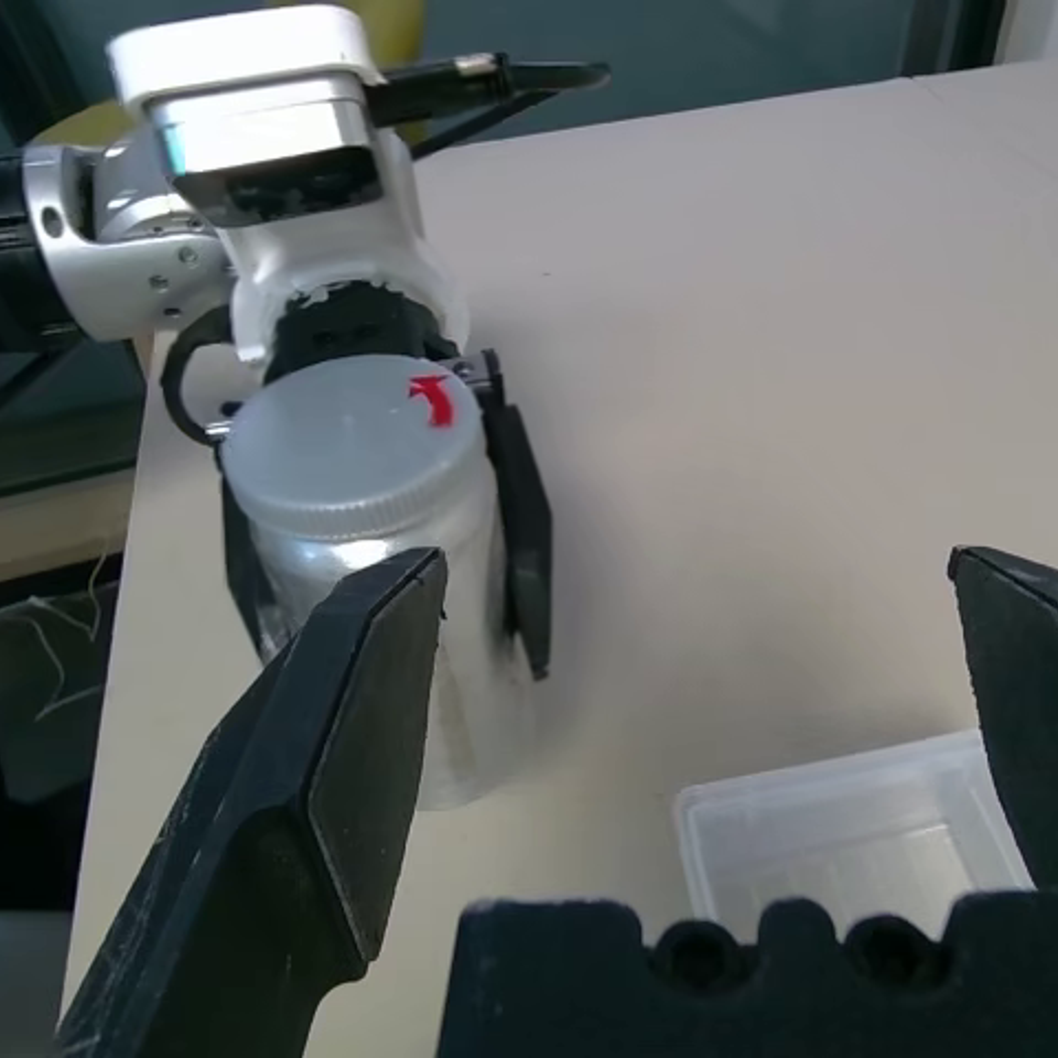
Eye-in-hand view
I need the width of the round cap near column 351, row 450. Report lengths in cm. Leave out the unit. 5.0
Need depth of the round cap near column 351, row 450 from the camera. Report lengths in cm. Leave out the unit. 16.7
